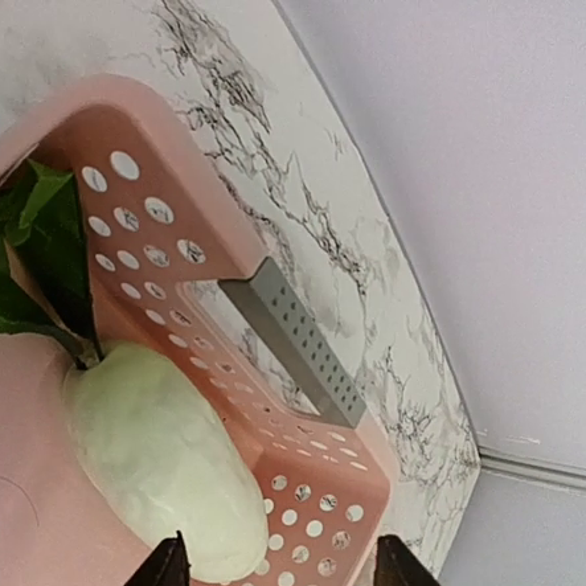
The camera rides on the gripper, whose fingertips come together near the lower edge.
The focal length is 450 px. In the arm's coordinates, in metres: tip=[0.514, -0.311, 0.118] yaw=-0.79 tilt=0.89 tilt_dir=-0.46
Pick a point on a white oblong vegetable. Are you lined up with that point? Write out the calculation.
White oblong vegetable: at (158, 453)
Going straight down, the gripper lands at: (135, 473)
Error right in the image ≈ 0.010 m
Error up in the image ≈ 0.004 m
Image right, in the arm's axes = (cos(yaw), sin(yaw)) = (cos(-0.79), sin(-0.79)) = (0.704, -0.710)
Image up, in the arm's axes = (-sin(yaw), cos(yaw)) = (0.710, 0.704)
Move = error right * image right + error up * image up = 0.010 * (0.704, -0.710) + 0.004 * (0.710, 0.704) = (0.010, -0.004) m
New position = tip + move = (0.514, -0.311) + (0.010, -0.004) = (0.524, -0.315) m
Length of the move = sqrt(0.010^2 + (-0.004)^2) = 0.011 m
Lined up (within 0.02 m)? 0.011 < 0.02, so yes
